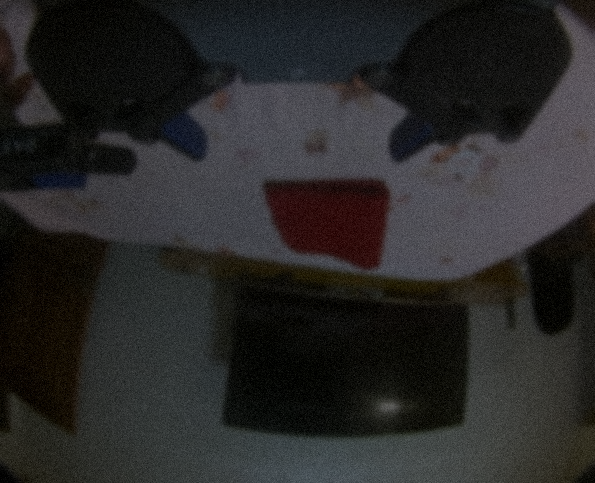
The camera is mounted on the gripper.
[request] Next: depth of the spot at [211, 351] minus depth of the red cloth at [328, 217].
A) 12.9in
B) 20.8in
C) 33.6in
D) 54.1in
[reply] C)
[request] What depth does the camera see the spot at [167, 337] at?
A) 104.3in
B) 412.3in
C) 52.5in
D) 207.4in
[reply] C)
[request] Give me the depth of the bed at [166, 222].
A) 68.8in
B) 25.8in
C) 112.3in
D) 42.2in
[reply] B)
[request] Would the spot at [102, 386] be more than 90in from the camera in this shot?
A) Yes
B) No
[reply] B)
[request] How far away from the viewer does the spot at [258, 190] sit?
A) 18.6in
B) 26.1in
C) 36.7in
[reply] A)
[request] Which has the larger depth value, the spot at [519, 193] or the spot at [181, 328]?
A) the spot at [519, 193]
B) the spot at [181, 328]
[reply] B)
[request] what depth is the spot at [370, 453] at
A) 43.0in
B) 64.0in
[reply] A)
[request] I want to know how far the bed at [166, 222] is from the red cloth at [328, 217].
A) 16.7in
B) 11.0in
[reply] A)
